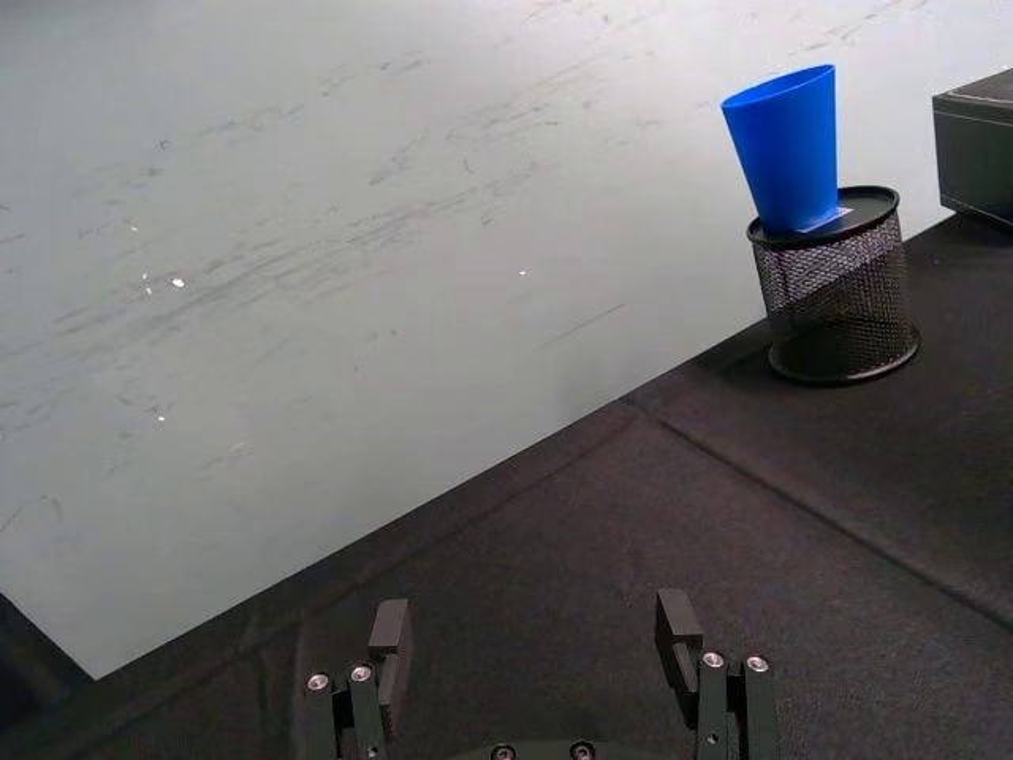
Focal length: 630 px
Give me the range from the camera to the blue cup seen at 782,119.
Approximately 33.9 cm
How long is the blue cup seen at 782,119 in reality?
Approximately 9.4 cm
